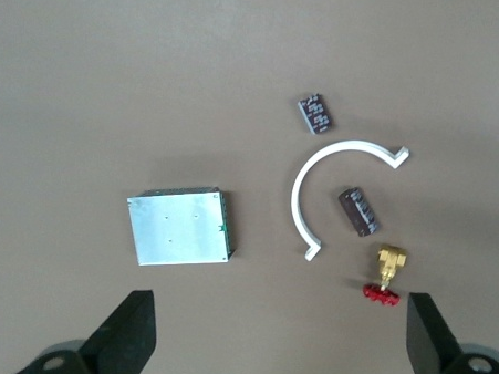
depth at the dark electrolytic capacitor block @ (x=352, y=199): 22.1 in
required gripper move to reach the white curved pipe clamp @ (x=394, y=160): right by 4.8 in, then up by 0.8 in, then forward by 15.4 in
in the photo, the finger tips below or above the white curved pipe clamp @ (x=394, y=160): below
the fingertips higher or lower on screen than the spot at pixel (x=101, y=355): higher
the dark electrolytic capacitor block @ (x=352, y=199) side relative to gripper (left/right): right
